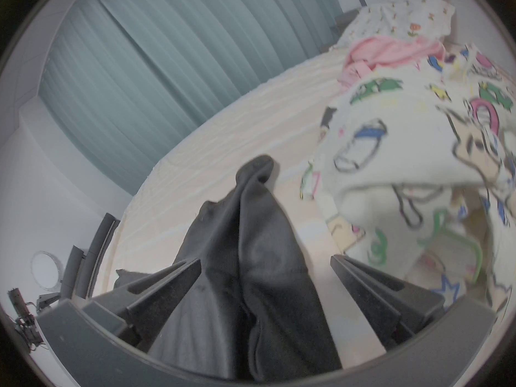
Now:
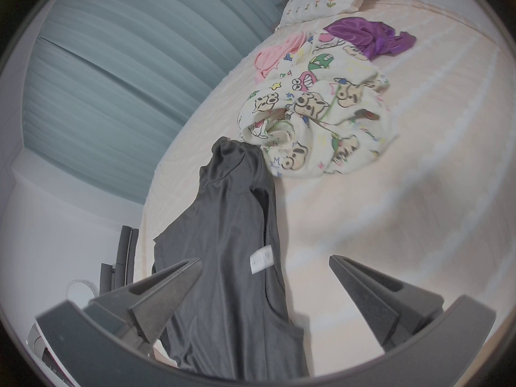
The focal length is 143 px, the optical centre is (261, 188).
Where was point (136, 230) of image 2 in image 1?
[118, 223]
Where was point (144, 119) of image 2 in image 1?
[160, 107]
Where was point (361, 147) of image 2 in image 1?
out of view
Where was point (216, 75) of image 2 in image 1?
[250, 83]
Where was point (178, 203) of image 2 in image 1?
[155, 242]
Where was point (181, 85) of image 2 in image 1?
[210, 82]
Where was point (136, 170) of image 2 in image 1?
[135, 159]
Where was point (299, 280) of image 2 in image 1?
out of view
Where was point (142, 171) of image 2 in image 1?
[142, 162]
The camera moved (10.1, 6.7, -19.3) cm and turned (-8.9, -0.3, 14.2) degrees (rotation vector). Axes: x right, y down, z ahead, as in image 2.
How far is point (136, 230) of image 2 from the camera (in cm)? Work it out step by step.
In image 1: (118, 223)
Lens distortion: too large to triangulate
Depth by eye: about 173.7 cm
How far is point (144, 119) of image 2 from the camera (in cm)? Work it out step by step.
In image 1: (160, 107)
Lens distortion: too large to triangulate
Depth by eye: about 112.9 cm
